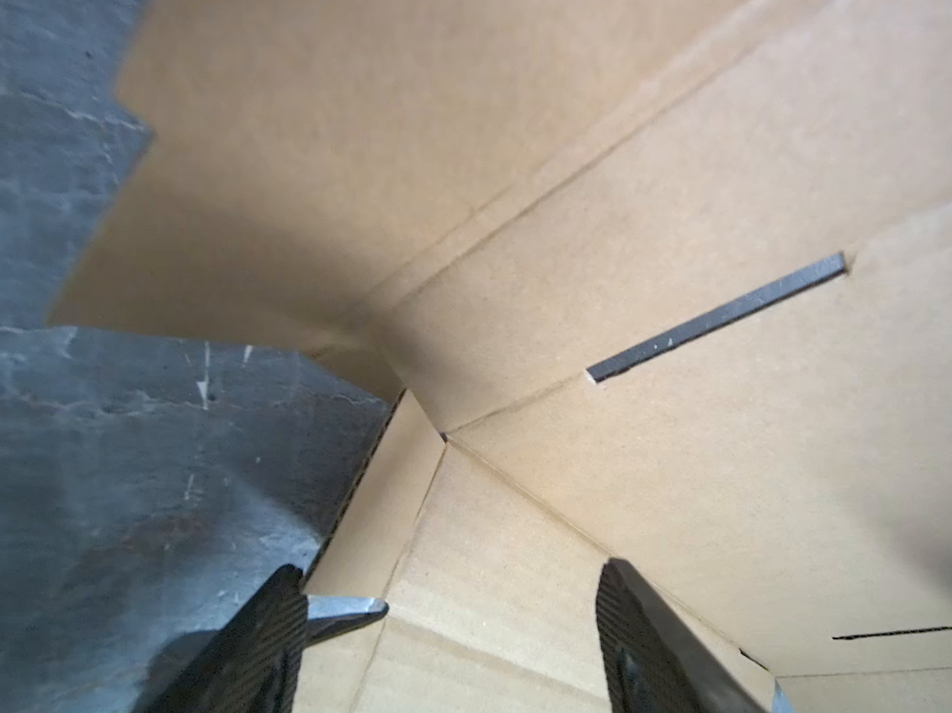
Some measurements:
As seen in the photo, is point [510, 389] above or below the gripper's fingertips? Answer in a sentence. In the photo, point [510, 389] is above the gripper's fingertips.
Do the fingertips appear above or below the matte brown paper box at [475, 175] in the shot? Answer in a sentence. In the shot, the fingertips are below the matte brown paper box at [475, 175].
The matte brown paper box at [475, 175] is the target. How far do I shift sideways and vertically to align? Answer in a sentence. Translate 0.4 centimetres right and 7.8 centimetres up.
